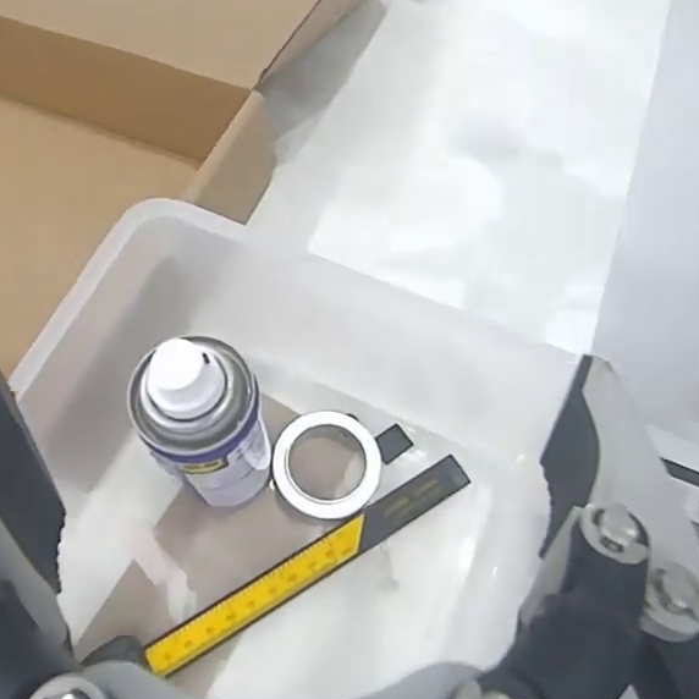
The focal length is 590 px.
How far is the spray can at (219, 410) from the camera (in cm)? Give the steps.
True size ~ 4.1 cm
Edges: (155, 459), (257, 383)
Size in the image = sqrt((257 - 155)**2 + (459 - 383)**2) = 127 px
Distance = focal length * true size / size in the image = 590 * 4.1 / 127 = 19.0 cm
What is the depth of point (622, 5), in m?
0.424
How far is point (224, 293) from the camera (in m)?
0.265
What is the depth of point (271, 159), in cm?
34.5
